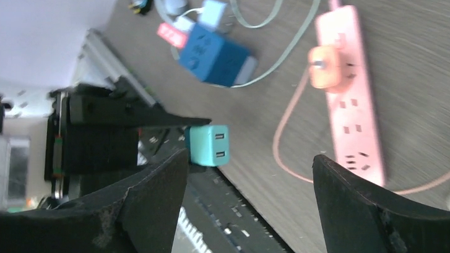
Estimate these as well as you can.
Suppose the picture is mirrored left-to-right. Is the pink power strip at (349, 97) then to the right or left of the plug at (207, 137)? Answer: left
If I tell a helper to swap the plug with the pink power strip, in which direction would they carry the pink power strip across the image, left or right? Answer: left
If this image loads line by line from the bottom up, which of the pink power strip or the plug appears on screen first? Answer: the plug
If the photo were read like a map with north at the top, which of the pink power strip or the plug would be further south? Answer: the plug
